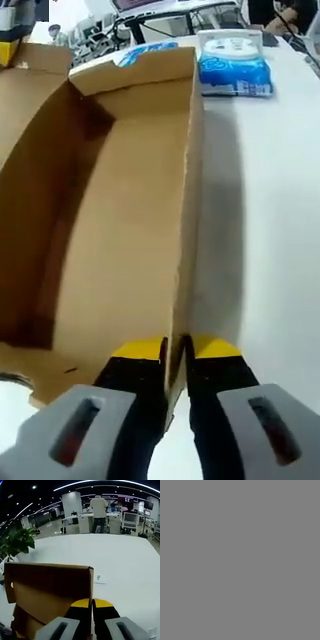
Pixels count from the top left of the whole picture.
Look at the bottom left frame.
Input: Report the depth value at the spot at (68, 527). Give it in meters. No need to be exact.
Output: 4.03 m
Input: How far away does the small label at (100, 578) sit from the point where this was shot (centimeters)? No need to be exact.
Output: 35 cm
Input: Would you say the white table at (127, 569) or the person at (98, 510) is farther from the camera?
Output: the person
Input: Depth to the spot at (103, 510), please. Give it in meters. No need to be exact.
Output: 1.88 m
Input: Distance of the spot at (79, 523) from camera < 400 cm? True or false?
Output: true
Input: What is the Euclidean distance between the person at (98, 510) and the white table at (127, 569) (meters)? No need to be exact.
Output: 2.17 m
